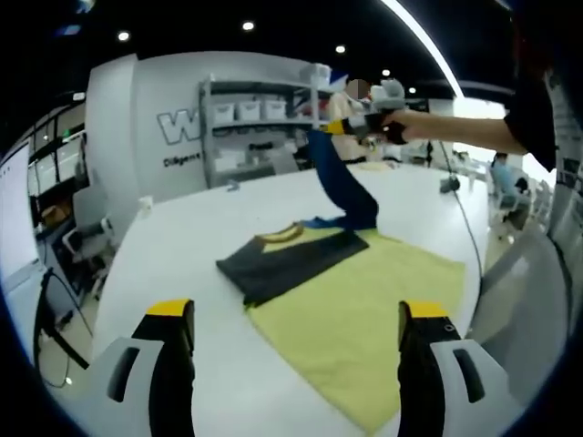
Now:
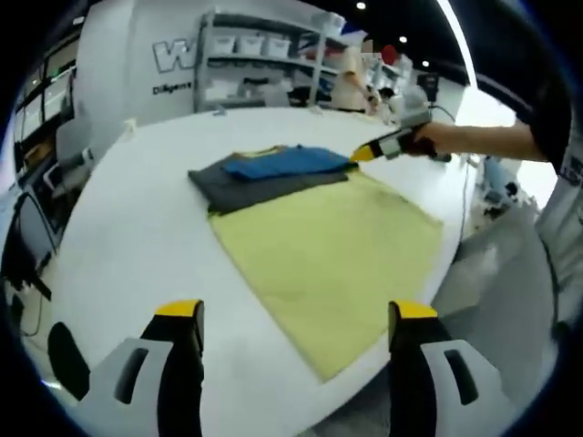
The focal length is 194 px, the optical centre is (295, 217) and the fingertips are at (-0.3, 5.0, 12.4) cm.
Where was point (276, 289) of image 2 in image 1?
[317, 366]
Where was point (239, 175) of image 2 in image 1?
[266, 261]
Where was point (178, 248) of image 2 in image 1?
[221, 340]
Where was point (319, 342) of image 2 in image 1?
[361, 404]
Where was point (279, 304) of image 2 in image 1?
[322, 379]
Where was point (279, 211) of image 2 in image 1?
[310, 293]
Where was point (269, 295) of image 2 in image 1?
[312, 373]
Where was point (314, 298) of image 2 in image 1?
[353, 368]
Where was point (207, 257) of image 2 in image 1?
[250, 347]
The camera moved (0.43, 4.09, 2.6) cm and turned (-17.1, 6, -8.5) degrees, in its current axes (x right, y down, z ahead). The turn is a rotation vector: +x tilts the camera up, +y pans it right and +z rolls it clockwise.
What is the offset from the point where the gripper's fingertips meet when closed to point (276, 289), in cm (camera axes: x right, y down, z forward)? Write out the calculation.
Match in image 1: (317, 366)
Lens distortion: too large to triangulate
Depth ≈ 19.2 cm
Right of the camera ≈ -2.0 cm
Down from the camera ≈ 7.5 cm
From the fingertips = (right, down, depth) - fingertips = (-2.0, 7.5, 19.2) - (-0.3, 5.0, 12.4) = (-1.7, 2.5, 6.8) cm
Is that point where the fingertips would close? no
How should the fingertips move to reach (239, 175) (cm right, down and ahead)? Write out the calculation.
Match in image 1: (266, 261)
Lens distortion: too large to triangulate
Depth ≈ 33.8 cm
Right of the camera ≈ -10.3 cm
Down from the camera ≈ -7.8 cm
From the fingertips = (right, down, depth) - fingertips = (-10.3, -7.8, 33.8) - (-0.3, 5.0, 12.4) = (-10.0, -12.8, 21.4) cm
Is that point where the fingertips would close? no
